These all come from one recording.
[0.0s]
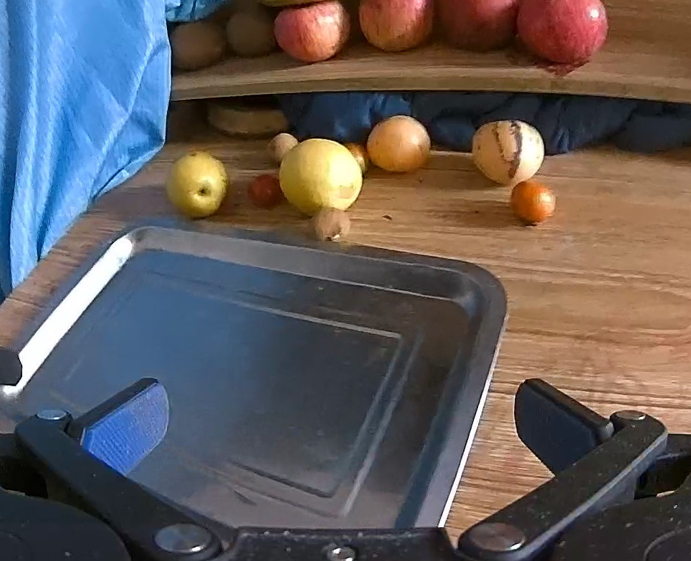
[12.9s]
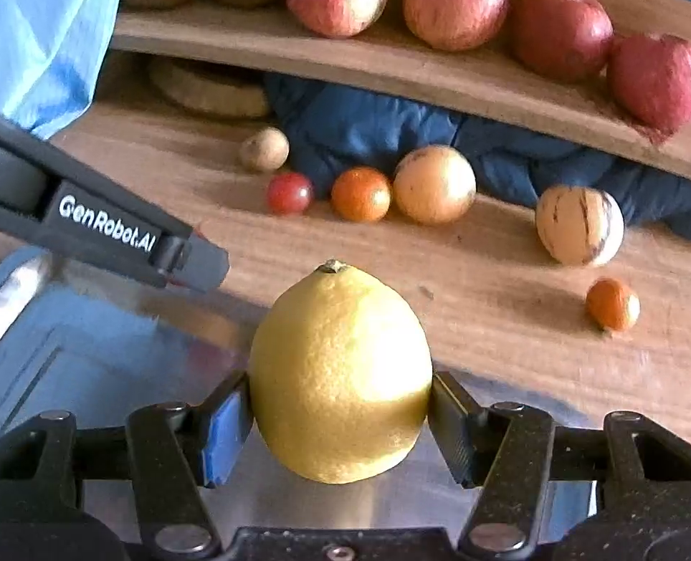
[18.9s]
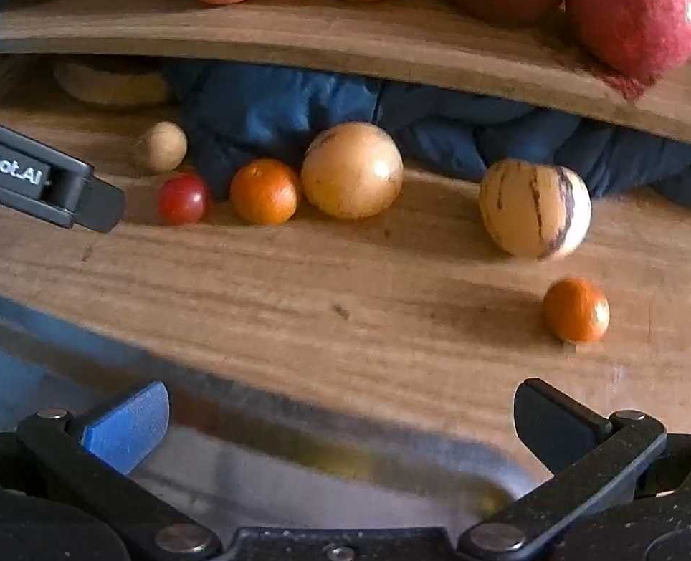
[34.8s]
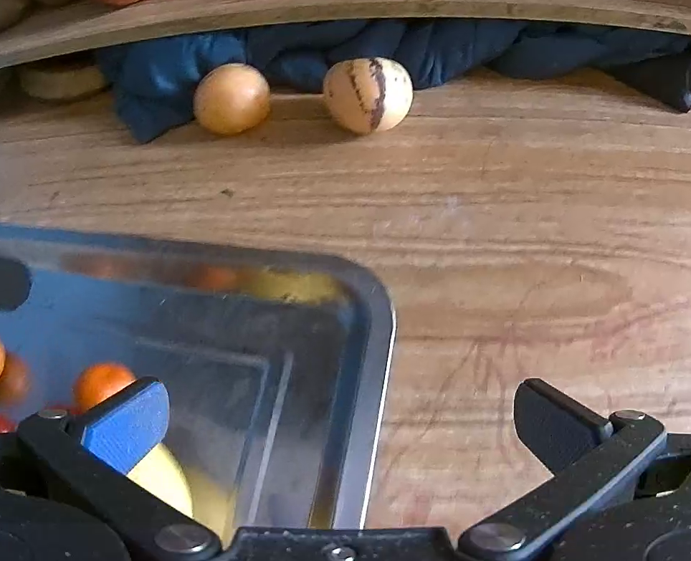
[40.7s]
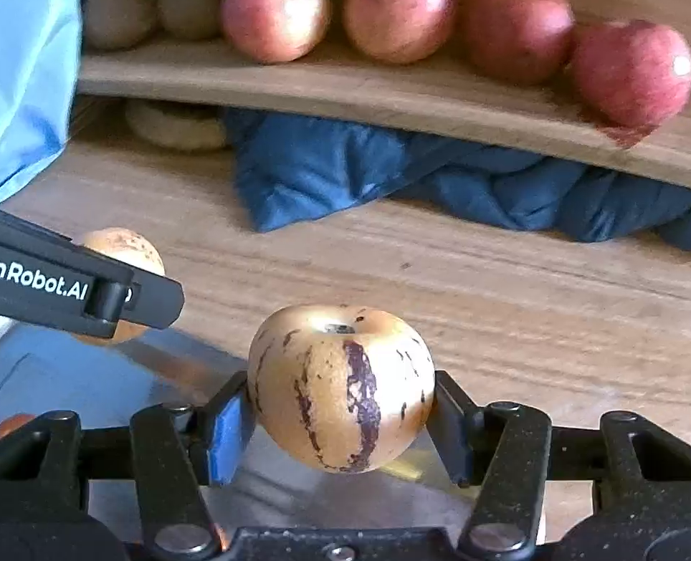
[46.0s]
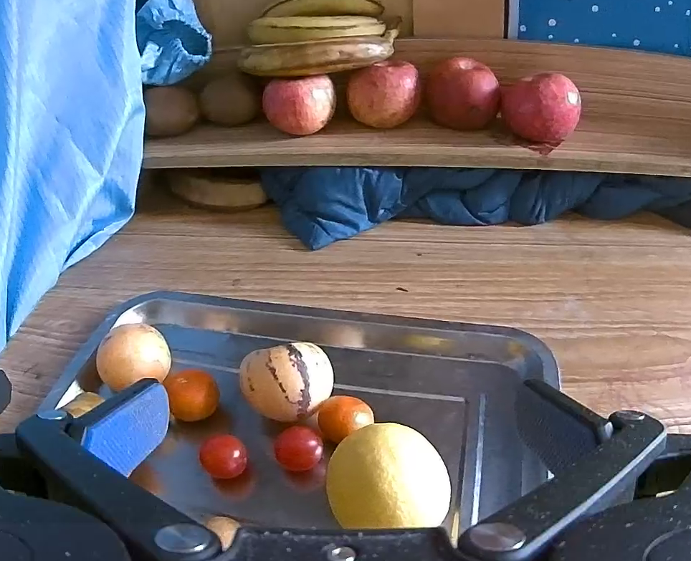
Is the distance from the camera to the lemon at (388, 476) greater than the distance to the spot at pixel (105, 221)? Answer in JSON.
{"estimate": false}
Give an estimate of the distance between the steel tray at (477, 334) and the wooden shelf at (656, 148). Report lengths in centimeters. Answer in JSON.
{"estimate_cm": 26}
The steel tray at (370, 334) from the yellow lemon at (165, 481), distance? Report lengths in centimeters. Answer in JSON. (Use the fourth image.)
{"estimate_cm": 10}
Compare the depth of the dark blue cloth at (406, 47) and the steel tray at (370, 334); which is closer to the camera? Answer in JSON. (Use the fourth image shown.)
{"estimate": "steel tray"}
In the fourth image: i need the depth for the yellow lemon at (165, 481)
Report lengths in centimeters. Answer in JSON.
{"estimate_cm": 17}
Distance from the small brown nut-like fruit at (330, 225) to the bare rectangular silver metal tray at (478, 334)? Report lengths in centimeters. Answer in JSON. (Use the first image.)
{"estimate_cm": 13}
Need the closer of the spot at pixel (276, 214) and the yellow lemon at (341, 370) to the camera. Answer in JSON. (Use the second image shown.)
{"estimate": "yellow lemon at (341, 370)"}
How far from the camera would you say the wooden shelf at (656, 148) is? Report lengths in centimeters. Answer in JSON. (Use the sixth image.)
{"estimate_cm": 42}
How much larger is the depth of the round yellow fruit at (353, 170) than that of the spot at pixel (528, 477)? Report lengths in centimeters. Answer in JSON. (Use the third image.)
{"estimate_cm": 6}
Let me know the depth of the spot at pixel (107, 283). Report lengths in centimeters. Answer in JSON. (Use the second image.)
{"estimate_cm": 25}
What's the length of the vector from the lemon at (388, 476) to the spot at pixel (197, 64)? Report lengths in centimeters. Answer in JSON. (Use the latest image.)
{"estimate_cm": 41}
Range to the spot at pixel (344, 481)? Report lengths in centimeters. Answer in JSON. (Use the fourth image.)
{"estimate_cm": 19}
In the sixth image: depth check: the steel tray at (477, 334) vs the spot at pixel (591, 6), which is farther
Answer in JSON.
{"estimate": "spot at pixel (591, 6)"}
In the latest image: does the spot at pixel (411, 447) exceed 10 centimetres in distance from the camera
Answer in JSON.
{"estimate": true}
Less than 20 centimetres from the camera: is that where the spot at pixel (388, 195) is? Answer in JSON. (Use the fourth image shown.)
{"estimate": false}
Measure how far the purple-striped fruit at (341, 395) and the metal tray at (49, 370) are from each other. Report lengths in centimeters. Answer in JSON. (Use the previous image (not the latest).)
{"estimate_cm": 20}
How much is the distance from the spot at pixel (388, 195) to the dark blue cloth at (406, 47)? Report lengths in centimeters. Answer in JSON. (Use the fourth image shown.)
{"estimate_cm": 11}
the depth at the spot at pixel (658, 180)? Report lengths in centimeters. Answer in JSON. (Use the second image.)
{"estimate_cm": 30}
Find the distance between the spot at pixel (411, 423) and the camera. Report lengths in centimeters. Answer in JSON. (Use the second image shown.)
{"estimate_cm": 13}
